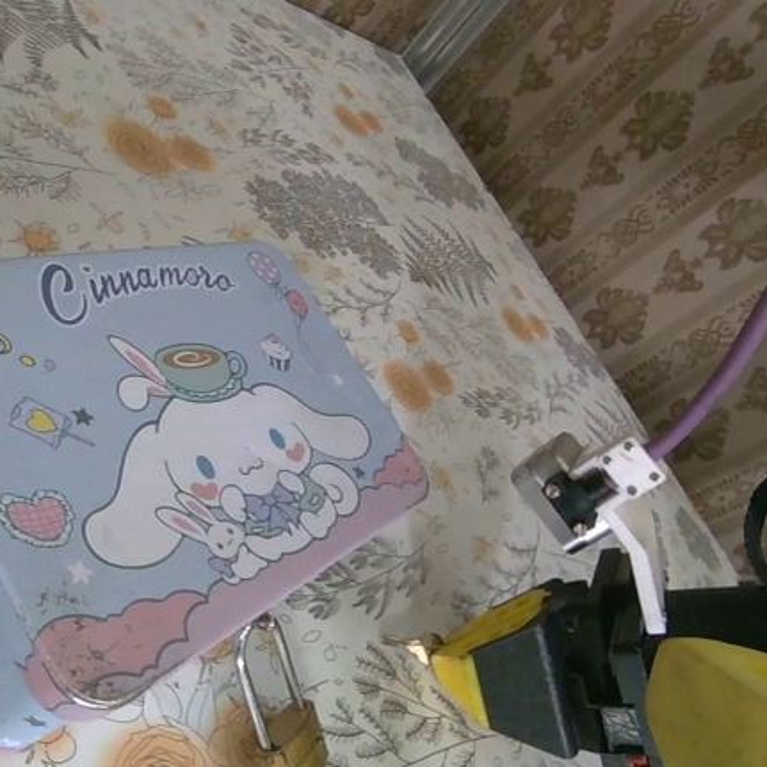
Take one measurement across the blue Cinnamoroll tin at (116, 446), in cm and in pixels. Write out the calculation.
True size ≈ 12.6 cm
Edge pixels: (16, 260), (220, 639)
Apparent size = √((220 − 16)² + (639 − 260)²) = 430 px
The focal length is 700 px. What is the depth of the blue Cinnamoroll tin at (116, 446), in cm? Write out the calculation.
Depth = focal length × true size ÷ apparent size = 700 × 12.6 ÷ 430 = 20.5 cm
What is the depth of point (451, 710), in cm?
32.8
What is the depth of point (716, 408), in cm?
67.8
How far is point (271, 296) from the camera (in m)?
0.278
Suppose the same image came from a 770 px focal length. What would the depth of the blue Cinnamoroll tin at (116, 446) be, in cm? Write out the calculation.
Depth = focal length × true size ÷ apparent size = 770 × 12.6 ÷ 430 = 22.6 cm
